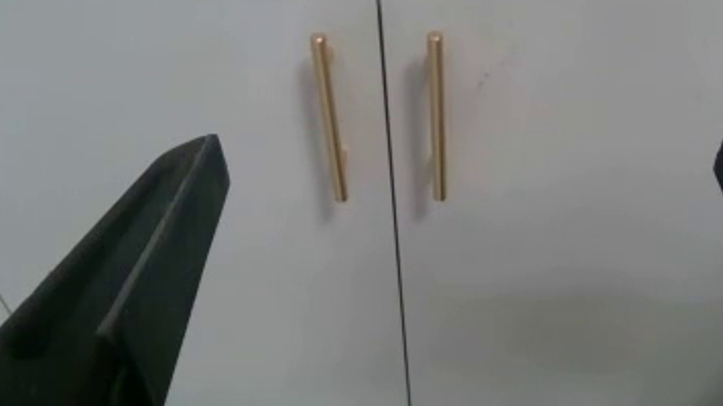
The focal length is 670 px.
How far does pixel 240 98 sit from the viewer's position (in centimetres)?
50.5

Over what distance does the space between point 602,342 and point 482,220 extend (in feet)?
0.735

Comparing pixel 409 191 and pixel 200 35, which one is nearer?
pixel 200 35

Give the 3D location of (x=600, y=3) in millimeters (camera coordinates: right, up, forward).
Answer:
(162, 137, 435)

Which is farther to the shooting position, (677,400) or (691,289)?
(677,400)

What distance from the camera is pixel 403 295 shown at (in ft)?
2.121

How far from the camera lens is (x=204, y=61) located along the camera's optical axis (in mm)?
486

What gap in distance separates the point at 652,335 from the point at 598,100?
0.309 m

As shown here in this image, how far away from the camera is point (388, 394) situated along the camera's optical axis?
758 mm

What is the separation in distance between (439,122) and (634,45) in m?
0.151

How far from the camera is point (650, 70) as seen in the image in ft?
1.531

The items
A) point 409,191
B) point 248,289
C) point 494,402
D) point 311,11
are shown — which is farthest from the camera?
point 494,402

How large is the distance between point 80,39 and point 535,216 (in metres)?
0.382

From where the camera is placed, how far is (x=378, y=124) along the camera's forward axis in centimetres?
51.4

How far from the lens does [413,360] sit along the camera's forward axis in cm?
71.6

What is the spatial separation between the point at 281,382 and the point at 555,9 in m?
0.507

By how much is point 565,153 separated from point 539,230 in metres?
0.087

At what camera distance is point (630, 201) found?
1.811ft

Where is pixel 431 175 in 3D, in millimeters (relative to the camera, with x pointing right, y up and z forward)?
(57, 23, 543)

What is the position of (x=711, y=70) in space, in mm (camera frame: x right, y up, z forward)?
(259, 99, 464)

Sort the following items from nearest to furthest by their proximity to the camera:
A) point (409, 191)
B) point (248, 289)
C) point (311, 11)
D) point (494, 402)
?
point (311, 11) → point (409, 191) → point (248, 289) → point (494, 402)

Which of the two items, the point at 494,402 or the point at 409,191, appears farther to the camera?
the point at 494,402

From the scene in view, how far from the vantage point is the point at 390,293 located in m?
0.644
